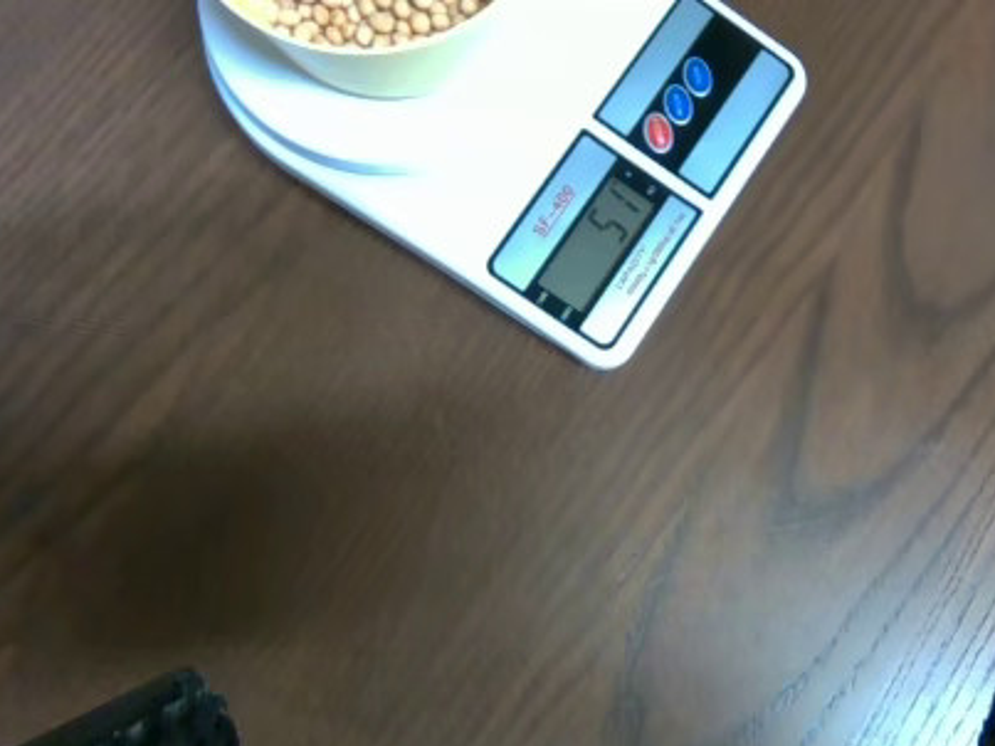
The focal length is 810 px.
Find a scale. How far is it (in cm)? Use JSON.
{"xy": [551, 176], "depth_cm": 30.1}
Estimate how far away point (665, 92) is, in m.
0.311
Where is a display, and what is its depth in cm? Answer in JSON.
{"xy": [613, 221], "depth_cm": 30.3}
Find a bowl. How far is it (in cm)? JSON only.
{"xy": [383, 72], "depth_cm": 25.1}
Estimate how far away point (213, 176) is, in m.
0.318
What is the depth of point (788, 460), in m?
0.309
